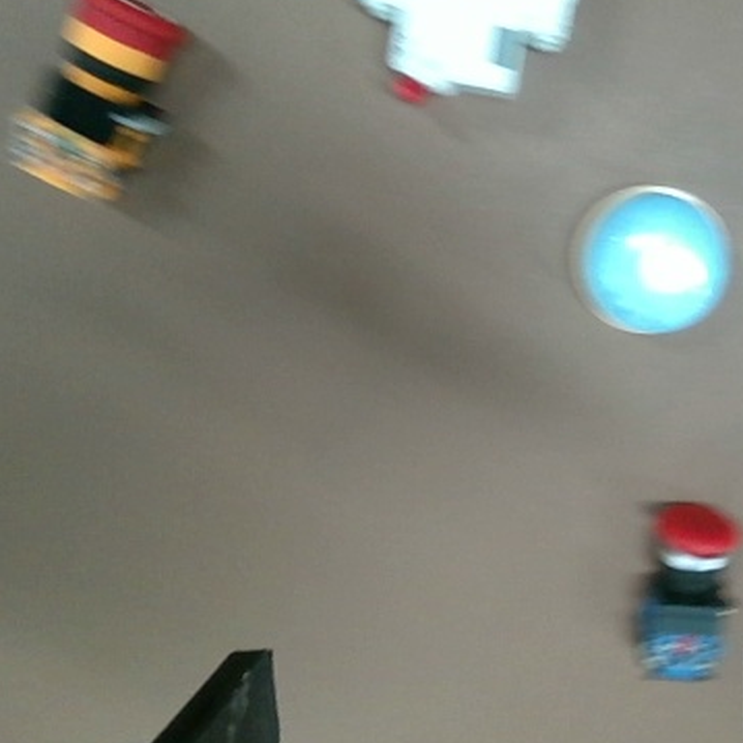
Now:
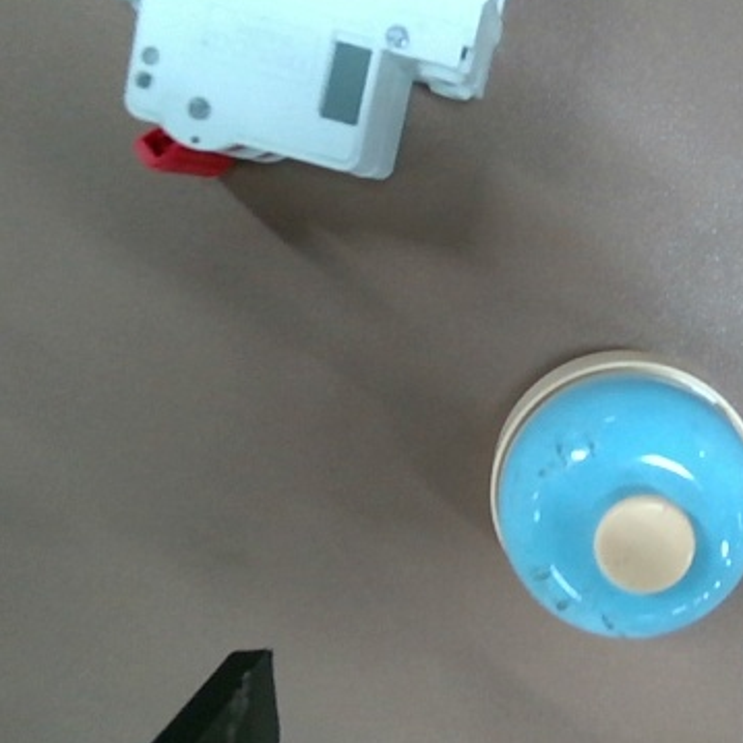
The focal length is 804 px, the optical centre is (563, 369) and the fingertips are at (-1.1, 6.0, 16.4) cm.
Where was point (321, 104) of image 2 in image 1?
[491, 57]
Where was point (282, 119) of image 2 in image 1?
[469, 66]
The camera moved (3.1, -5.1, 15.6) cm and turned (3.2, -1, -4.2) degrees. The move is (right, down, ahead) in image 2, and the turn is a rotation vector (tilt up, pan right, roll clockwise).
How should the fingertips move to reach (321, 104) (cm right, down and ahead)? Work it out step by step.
Same point in image 1: (491, 57)
Lens distortion: small
With the camera's turn undone = (491, 57) rotated by (-3.2, 1, 4.2) degrees = (527, 104)
Parallax in x = 527 − 321 = 206 px
Pixels from centre = 527 − 563 = -36 px
Depth = (focal length × move right − pixels from centre × move ahead) / parallax = (804 × 3.1 − (-36) × 15.6) / 206 = (2492.4 − (-561.6)) / 206 = 3054 / 206 = 14.8 cm
Right of the camera = (x − centre x) × depth / focal length = (321 − 563) × 14.8 / 804 = -4.5 cm
Down from the camera = (y − centre y) × depth / focal length = (104 − 369) × 14.8 / 804 = -4.9 cm
Offset = (right, down, depth) − fingertips = (-4.5, -4.9, 14.8) − (-1.1, 6.0, 16.4) = (-3.4, -10.9, -1.6) cm
If I closed now, would that point be between the fingertips? no
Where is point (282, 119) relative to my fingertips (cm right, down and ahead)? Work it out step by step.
Same point in image 1: (469, 66)
Lens distortion: small
With the camera's turn undone = (469, 66) rotated by (-3.2, 1, 4.2) degrees = (505, 111)
Parallax in x = 505 − 282 = 223 px
Pixels from centre = 505 − 563 = -58 px
Depth = (focal length × move right − pixels from centre × move ahead) / parallax = (804 × 3.1 − (-58) × 15.6) / 223 = (2492.4 − (-904.8)) / 223 = 3397.2 / 223 = 15.2 cm
Right of the camera = (x − centre x) × depth / focal length = (282 − 563) × 15.2 / 804 = -5.3 cm
Down from the camera = (y − centre y) × depth / focal length = (119 − 369) × 15.2 / 804 = -4.7 cm
Offset = (right, down, depth) − fingertips = (-5.3, -4.7, 15.2) − (-1.1, 6.0, 16.4) = (-4.2, -10.7, -1.2) cm
If I closed now, would that point be between the fingertips? no
